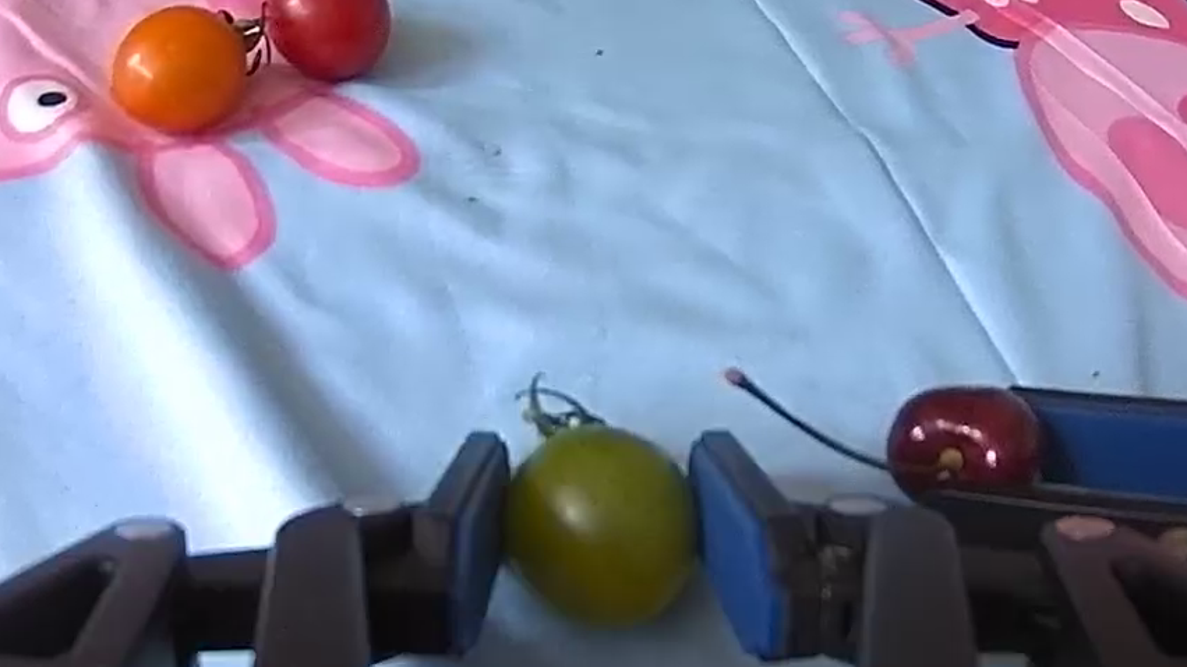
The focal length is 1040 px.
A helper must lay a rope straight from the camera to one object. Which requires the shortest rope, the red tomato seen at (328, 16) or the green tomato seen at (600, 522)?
The green tomato.
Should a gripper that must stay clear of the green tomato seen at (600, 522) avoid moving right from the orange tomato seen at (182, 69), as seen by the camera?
Yes.
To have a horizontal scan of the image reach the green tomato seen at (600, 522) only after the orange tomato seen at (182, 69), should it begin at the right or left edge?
Left.
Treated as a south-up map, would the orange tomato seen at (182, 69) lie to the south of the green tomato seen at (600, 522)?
Yes.
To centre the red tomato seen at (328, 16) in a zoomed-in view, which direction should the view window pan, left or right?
Left.
